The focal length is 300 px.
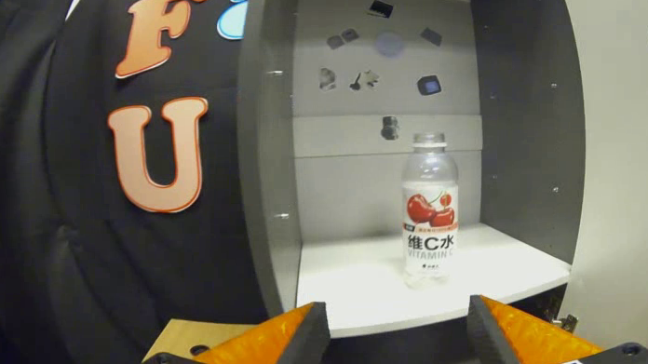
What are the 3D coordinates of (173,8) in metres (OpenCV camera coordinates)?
(-0.481, -0.539, 0.650)

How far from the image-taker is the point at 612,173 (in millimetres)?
212

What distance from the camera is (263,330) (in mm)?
123

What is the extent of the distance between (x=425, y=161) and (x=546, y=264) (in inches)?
9.57

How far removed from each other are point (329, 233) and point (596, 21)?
558mm

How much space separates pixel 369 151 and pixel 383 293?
28.9 centimetres

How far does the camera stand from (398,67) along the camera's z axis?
0.511 meters

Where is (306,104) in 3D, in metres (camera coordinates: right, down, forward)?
(-0.035, -0.152, 0.517)

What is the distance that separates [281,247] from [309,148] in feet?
0.876

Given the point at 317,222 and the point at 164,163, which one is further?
the point at 164,163

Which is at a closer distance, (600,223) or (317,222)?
(600,223)

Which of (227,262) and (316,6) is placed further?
(227,262)

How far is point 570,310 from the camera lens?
10.38 inches

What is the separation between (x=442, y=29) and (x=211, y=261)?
0.824m

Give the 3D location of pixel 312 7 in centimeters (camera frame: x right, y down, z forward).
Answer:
(-4.4, -37.0, 48.6)

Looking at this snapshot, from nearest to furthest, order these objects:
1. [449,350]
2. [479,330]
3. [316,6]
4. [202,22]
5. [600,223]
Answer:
1. [479,330]
2. [600,223]
3. [449,350]
4. [316,6]
5. [202,22]

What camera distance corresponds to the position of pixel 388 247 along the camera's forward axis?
48.0 centimetres

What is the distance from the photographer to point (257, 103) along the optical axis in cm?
21.4

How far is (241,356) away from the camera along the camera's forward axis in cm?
10.0

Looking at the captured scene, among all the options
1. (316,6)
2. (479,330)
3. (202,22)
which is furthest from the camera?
(202,22)

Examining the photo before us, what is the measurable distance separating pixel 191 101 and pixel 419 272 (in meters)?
0.662

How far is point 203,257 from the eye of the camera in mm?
739

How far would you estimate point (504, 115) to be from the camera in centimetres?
43.6
